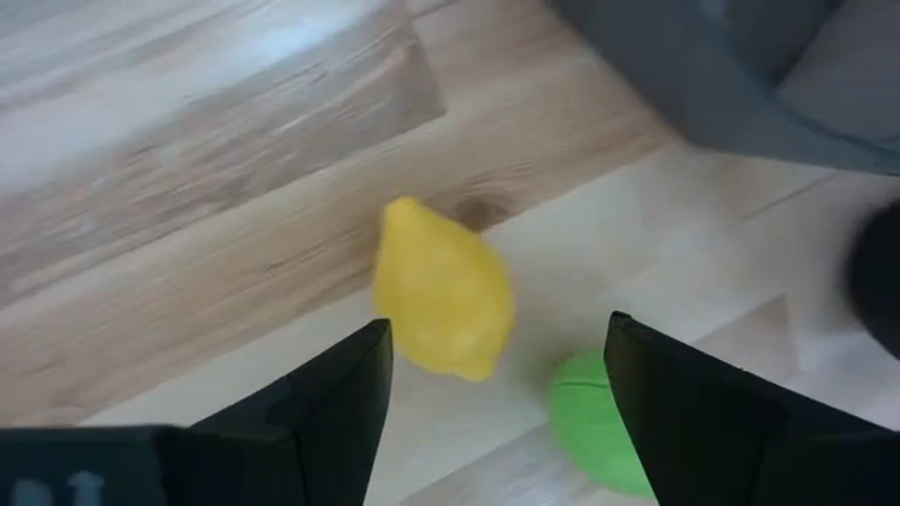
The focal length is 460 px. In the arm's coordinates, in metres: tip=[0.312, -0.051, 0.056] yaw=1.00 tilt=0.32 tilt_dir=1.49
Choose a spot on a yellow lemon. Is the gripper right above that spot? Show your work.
Yellow lemon: pixel (439, 287)
Spot straight below the gripper: (464, 306)
Offset right in the picture ≈ -0.007 m
Offset up in the picture ≈ 0.006 m
Picture right, in the arm's axes = (cos(yaw), sin(yaw)) = (cos(1.00), sin(1.00)) = (0.540, 0.841)
Picture up, in the arm's axes = (-sin(yaw), cos(yaw)) = (-0.841, 0.540)
Move = offset right × picture right + offset up × picture up = -0.007 × (0.540, 0.841) + 0.006 × (-0.841, 0.540) = (-0.009, -0.003) m
Target = tip + move = (0.312, -0.051) + (-0.009, -0.003) = (0.303, -0.054) m
Length of the move = √((-0.009)² + (-0.003)²) = 0.009 m
Lined up (within 0.02 m)? 0.009 < 0.02, so yes
